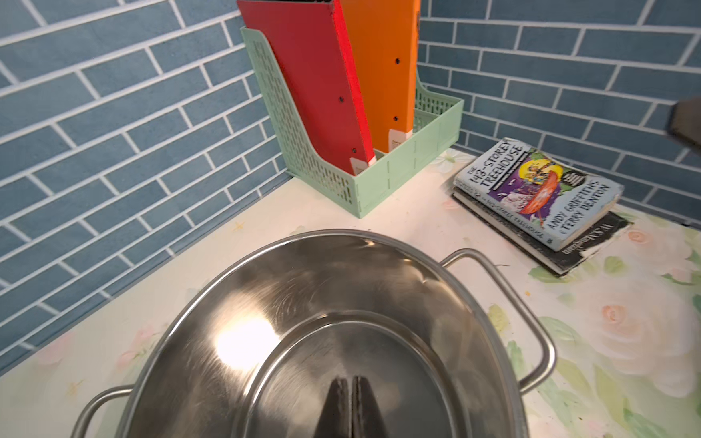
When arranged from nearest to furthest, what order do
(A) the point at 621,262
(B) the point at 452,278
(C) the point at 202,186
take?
(B) the point at 452,278
(A) the point at 621,262
(C) the point at 202,186

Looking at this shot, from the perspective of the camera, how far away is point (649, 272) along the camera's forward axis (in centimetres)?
37.0

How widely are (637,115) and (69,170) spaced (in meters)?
0.866

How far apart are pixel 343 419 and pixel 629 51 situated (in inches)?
23.38

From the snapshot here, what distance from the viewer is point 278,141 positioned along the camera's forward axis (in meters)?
0.612

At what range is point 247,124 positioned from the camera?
0.550m

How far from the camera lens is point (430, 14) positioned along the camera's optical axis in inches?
22.33

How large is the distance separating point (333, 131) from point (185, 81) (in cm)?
25.3

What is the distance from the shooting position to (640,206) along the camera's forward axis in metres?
0.491

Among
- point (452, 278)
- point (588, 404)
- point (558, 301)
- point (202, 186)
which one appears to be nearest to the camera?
point (452, 278)

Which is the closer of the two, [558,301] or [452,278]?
[452,278]

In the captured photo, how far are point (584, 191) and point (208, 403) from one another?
0.555 metres

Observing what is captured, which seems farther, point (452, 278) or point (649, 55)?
point (649, 55)

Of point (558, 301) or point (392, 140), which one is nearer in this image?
point (558, 301)

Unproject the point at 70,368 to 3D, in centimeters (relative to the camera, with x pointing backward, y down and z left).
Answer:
(-39.6, 21.0, 42.3)

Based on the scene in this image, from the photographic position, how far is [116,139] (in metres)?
0.419

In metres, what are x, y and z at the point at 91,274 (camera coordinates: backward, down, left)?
(-0.464, 0.090, 0.451)

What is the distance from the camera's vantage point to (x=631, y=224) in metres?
0.404

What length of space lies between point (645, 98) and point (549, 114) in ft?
0.398

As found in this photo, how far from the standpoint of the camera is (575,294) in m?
0.363

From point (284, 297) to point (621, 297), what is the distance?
437 mm

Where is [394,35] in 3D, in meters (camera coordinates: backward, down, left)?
(-0.430, -0.267, -0.069)

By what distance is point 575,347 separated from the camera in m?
0.321
